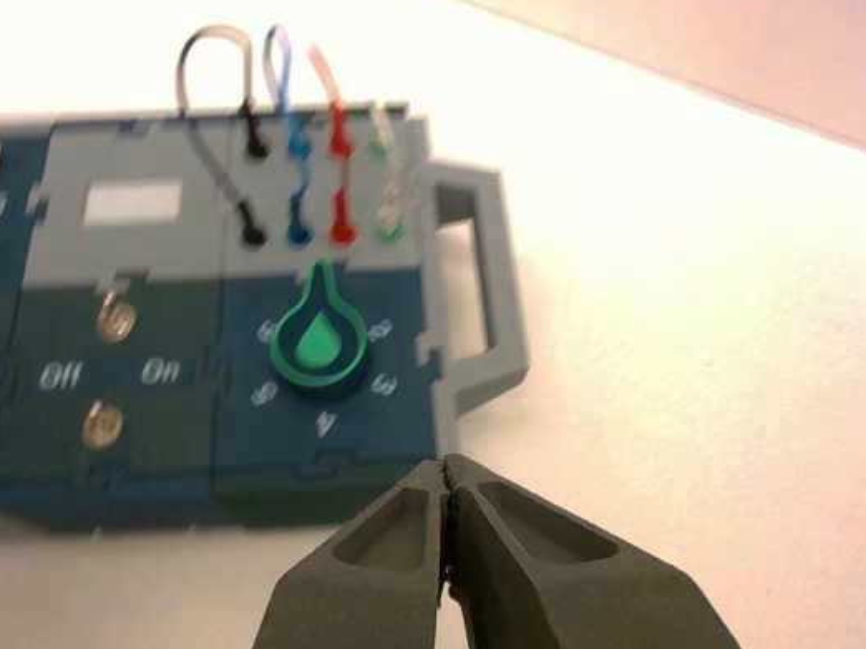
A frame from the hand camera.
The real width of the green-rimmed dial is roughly 42 mm.
